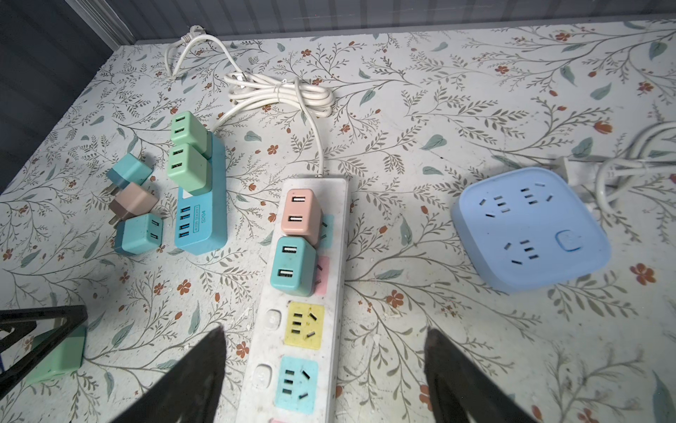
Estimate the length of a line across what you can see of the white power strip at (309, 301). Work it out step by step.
Physical span ≈ 7.9 cm
Endpoints: (261, 298), (342, 304)
Span in the image = √((342 - 261)² + (304 - 298)²) = 81 px
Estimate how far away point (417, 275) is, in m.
0.239
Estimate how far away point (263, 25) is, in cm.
49.1
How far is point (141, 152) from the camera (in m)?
0.400
